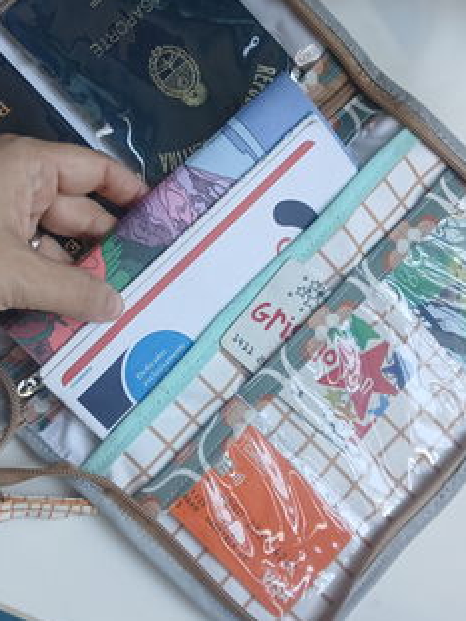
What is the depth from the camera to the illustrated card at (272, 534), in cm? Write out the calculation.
Edge pixels: (209, 470), (319, 578)
Actual size across the line of sight ≈ 7.4 cm
Size in the image = √((319 - 209)² + (578 - 470)²) = 154 px
Focal length ≈ 800 px
Depth = focal length × actual size / size in the image = 800 × 7.4 / 154 = 38.4 cm
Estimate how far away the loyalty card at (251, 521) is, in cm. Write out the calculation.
Edge pixels: (209, 468), (319, 578)
Actual size across the line of sight ≈ 7.5 cm
Size in the image = √((319 - 209)² + (578 - 468)²) = 156 px
Depth = focal length × actual size / size in the image = 800 × 7.5 / 156 = 38.5 cm
